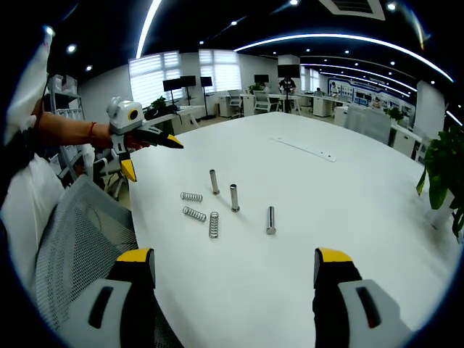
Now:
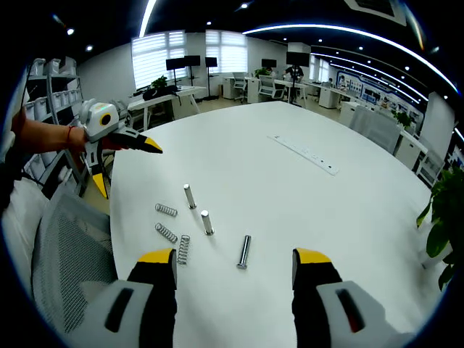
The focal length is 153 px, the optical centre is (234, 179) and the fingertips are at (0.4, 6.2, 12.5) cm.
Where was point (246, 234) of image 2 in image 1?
[270, 205]
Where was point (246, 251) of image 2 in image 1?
[272, 218]
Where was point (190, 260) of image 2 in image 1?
[220, 234]
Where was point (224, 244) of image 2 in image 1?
[250, 217]
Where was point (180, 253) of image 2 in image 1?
[211, 229]
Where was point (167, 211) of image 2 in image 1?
[192, 197]
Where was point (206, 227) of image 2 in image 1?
[234, 204]
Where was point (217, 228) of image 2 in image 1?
[241, 206]
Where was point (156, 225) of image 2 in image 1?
[183, 209]
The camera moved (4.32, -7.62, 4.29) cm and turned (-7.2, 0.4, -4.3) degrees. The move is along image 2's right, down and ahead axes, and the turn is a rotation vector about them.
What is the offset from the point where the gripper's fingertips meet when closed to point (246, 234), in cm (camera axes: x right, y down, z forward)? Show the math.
In image 1: (270, 205)
Lens distortion: small
Without the rotation = (270, 205) rotated by (7.2, -0.4, 4.3) degrees = (267, 188)
Shift in y = 188 - 234 = -46 px
Pixels from centre = 188 - 179 = 9 px
Depth = (focal length * move down - pixels from centre * move ahead) / shift = (153 * (-7.62) - 9 * 4.29) / (-46) = (-1165.86 - 38.61) / (-46) = -1204.47 / (-46) = 26.2 cm
Right of the camera ~ 2.1 cm
Down from the camera ~ 9.9 cm
From the fingertips = (right, down, depth) - fingertips = (2.1, 9.9, 26.2) - (0.4, 6.2, 12.5) = (1.7, 3.7, 13.7) cm
Between the fingers? no
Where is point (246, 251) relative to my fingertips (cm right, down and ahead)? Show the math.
In image 1: (272, 218)
Lens distortion: too large to triangulate
Depth by eye ~ 23.3 cm
Right of the camera ~ 1.9 cm
Down from the camera ~ 11.8 cm
From the fingertips = (right, down, depth) - fingertips = (1.9, 11.8, 23.3) - (0.4, 6.2, 12.5) = (1.5, 5.6, 10.8) cm
Between the fingers? no
